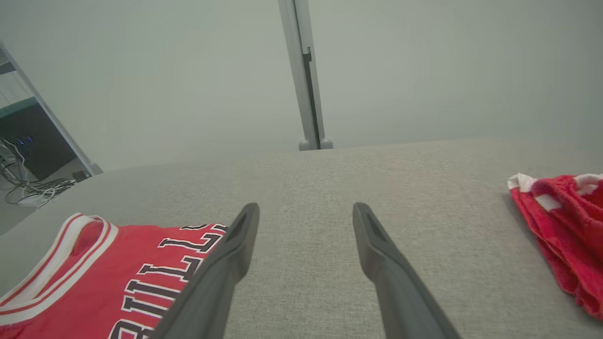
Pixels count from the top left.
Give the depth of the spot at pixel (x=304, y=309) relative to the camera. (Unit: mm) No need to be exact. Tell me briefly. Close to 200 mm.
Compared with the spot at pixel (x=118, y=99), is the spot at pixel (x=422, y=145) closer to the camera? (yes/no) Yes.
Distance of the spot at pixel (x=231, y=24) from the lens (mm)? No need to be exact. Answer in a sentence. The spot at pixel (x=231, y=24) sits about 613 mm away.
